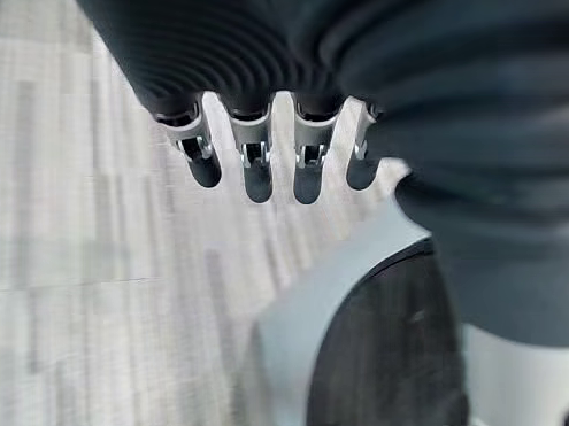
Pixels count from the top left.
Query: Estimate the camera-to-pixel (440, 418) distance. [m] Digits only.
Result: 0.202
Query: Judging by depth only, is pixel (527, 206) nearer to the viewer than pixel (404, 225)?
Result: yes
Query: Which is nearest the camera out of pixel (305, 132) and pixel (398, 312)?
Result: pixel (305, 132)
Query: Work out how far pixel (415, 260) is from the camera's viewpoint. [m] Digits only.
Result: 0.243
